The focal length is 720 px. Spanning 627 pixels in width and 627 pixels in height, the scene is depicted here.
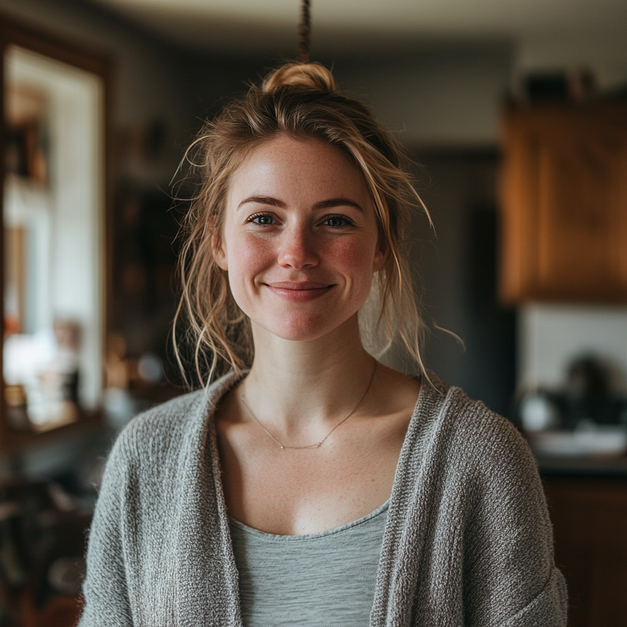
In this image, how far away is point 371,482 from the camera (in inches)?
43.2

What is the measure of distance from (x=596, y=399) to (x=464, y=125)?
190 centimetres

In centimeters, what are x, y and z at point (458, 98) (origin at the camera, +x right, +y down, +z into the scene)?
(93, -138, 464)

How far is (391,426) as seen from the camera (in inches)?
45.0

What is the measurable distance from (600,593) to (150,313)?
2.73m

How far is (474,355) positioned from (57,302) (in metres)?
2.62

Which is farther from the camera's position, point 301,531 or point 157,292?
point 157,292

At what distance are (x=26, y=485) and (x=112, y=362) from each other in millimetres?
1090

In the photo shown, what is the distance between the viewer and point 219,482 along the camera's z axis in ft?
3.65

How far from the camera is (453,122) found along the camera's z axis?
15.3 feet

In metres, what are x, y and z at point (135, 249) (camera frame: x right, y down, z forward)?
(-1.00, -0.36, 4.04)

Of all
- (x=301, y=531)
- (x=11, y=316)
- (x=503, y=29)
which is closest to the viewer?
(x=301, y=531)

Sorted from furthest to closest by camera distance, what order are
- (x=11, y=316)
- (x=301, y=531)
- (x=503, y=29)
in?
1. (x=503, y=29)
2. (x=11, y=316)
3. (x=301, y=531)

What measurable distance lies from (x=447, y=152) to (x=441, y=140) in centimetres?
9

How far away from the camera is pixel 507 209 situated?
3.87 meters

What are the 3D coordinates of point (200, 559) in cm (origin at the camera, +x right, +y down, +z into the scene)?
(-17, 36, 107)

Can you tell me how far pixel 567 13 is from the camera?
12.0ft

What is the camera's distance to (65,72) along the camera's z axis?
3.36 metres

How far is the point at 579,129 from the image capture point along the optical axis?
379cm

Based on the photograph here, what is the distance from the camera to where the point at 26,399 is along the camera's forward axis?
313 centimetres

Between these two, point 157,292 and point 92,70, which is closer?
point 92,70

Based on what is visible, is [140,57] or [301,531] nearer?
[301,531]

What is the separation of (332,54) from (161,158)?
1.27 metres
